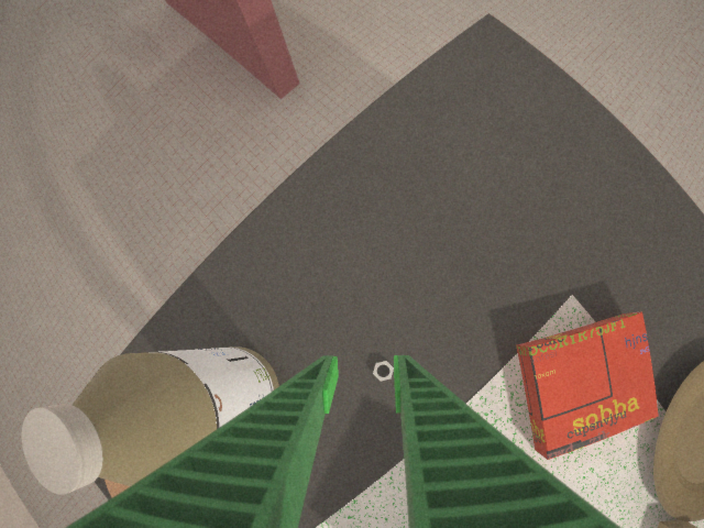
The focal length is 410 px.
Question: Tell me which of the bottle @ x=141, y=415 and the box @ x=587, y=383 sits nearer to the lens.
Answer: The bottle.

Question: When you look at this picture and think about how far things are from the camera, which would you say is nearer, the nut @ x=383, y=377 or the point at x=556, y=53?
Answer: The nut @ x=383, y=377.

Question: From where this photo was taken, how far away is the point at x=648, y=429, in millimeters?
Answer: About 247 mm.

